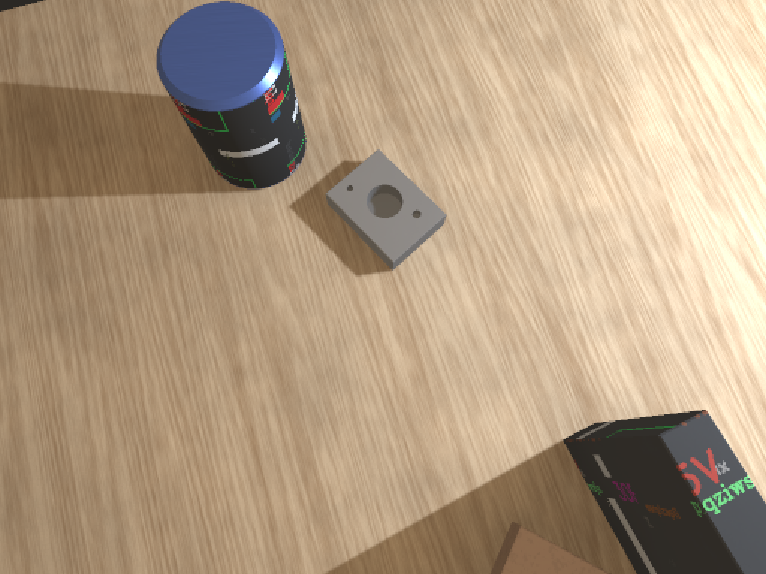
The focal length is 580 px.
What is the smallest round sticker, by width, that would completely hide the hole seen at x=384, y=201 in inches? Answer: Approx. 1.0in.
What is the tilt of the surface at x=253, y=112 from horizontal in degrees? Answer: Approx. 90 deg.
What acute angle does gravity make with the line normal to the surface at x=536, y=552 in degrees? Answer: Approx. 0 deg.
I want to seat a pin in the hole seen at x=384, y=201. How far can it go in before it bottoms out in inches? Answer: Approx. 0.6in.
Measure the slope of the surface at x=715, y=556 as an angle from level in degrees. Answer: Approx. 90 deg.
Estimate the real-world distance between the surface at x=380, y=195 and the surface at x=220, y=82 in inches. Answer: Approx. 5.5in.
